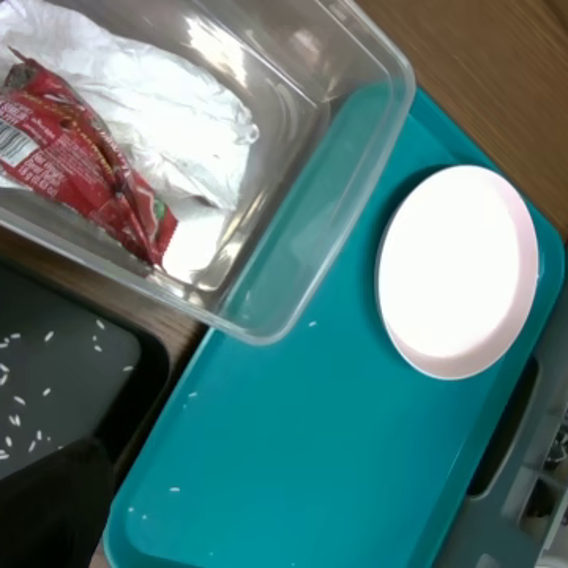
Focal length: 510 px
With the gripper as reference, the crinkled red printed snack wrapper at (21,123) sits to the left.
Depth-wise, along the approach, the crinkled red printed snack wrapper lies in front of the fingers by 18 centimeters.
